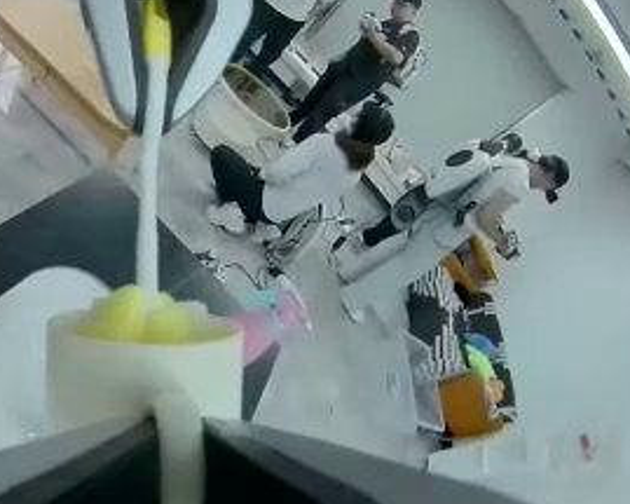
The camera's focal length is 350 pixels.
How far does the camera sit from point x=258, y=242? 2.11 m
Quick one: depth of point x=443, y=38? 3.57 m
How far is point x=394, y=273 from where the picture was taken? 2.41 m
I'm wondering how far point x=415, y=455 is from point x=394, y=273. 1.32 m
